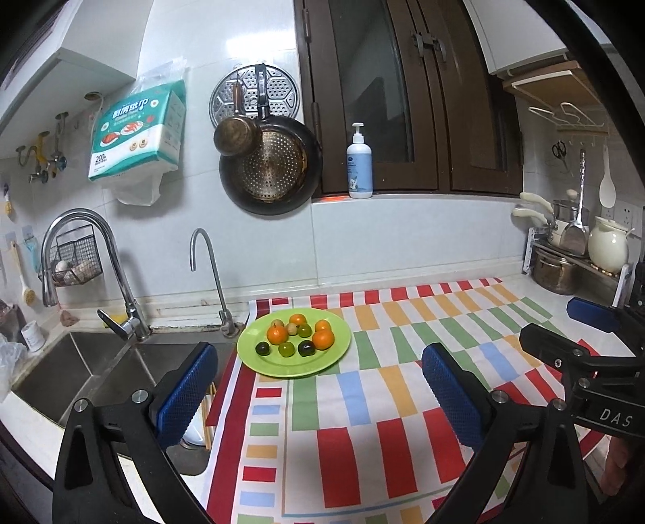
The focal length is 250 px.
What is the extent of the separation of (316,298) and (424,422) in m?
0.399

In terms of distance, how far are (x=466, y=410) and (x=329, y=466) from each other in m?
0.246

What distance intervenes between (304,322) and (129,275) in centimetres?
53.9

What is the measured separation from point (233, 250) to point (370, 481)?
54.5 centimetres

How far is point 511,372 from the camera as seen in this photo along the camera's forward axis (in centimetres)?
30.7

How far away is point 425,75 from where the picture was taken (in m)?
0.499

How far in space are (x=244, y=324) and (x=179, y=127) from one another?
0.497 metres

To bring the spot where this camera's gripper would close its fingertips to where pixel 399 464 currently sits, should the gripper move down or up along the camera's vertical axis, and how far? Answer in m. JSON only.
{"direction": "down", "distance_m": 0.191}

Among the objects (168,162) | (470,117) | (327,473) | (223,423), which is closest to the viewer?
(327,473)

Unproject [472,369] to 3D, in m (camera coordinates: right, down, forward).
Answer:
(0.259, 0.163, 0.341)

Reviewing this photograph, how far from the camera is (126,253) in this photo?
54.7 cm

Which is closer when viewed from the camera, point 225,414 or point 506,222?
point 225,414

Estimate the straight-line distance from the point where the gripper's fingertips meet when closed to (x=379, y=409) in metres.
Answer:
0.250

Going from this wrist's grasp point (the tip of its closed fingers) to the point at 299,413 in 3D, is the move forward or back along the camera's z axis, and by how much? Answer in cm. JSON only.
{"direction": "forward", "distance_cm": 18.2}

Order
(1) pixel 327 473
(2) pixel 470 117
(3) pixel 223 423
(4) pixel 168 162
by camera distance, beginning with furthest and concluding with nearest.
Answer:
(2) pixel 470 117, (4) pixel 168 162, (3) pixel 223 423, (1) pixel 327 473

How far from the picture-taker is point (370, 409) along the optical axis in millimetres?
308

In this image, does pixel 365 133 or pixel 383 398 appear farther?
pixel 365 133

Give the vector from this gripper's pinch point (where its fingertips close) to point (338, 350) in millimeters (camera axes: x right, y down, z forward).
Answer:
(33, 100, 289)

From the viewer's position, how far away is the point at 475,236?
0.616 m

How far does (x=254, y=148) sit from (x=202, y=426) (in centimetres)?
51.3

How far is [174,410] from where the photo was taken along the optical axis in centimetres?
6.8

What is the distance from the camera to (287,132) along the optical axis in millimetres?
449

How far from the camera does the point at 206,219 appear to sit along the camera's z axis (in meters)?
0.542

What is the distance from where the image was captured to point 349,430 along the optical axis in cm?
27.9

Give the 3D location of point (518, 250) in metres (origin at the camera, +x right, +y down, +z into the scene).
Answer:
(0.683, -0.079, 0.648)

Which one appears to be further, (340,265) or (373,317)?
(340,265)

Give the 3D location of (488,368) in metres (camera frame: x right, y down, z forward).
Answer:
(0.293, 0.163, 0.334)
